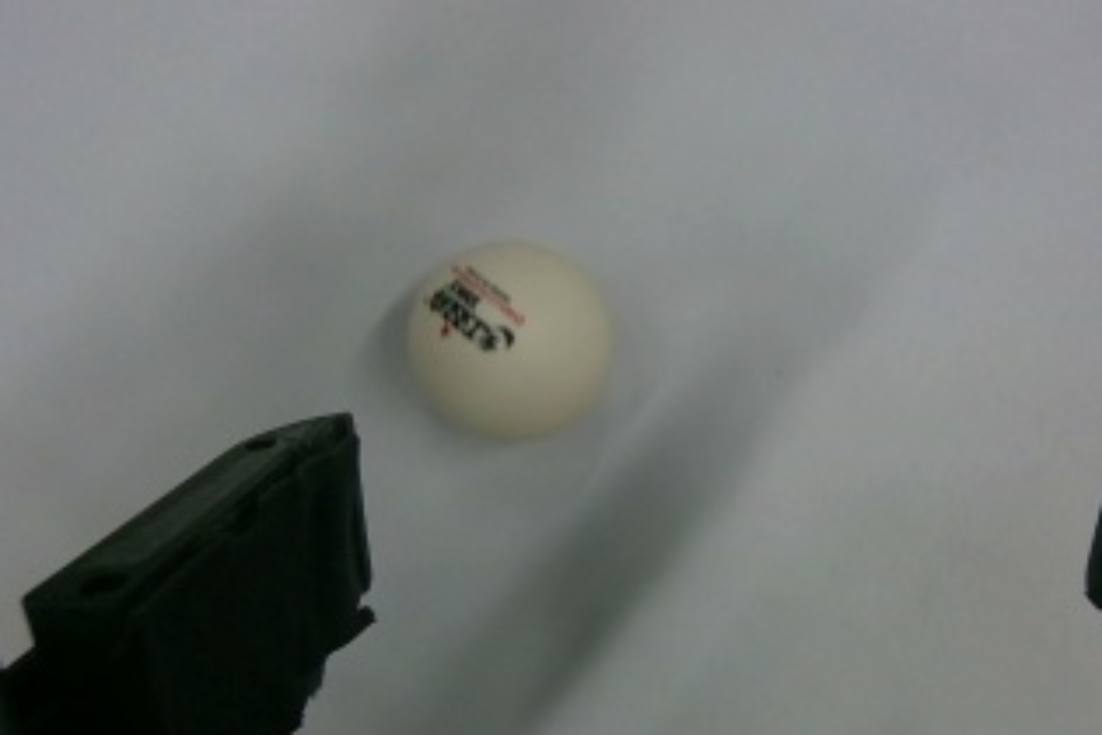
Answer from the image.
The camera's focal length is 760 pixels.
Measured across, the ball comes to 3.7 cm.
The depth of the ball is 13.5 cm.
